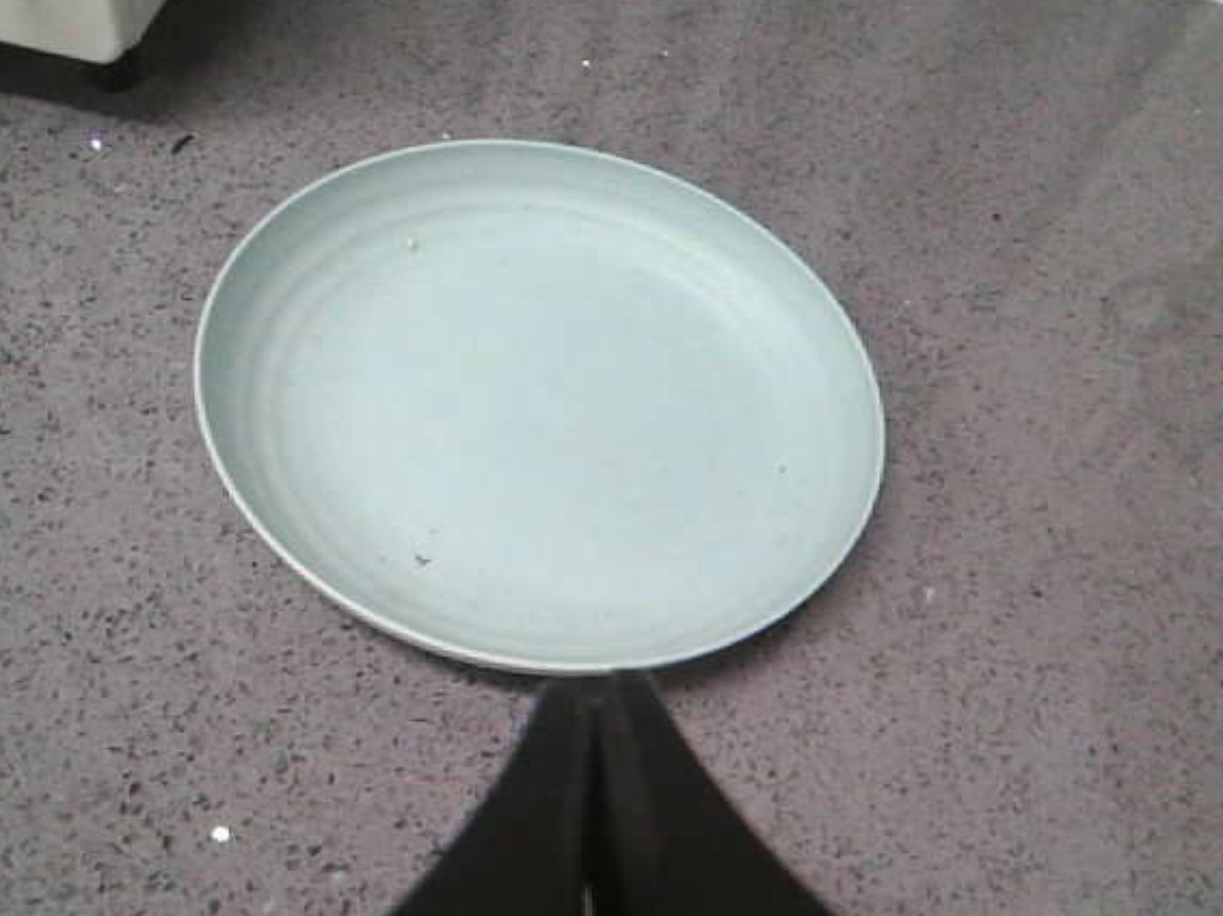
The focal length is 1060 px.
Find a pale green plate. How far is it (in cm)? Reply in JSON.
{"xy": [523, 394], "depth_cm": 33.4}
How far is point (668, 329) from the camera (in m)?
0.36
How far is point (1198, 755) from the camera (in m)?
0.31
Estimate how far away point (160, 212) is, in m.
0.36
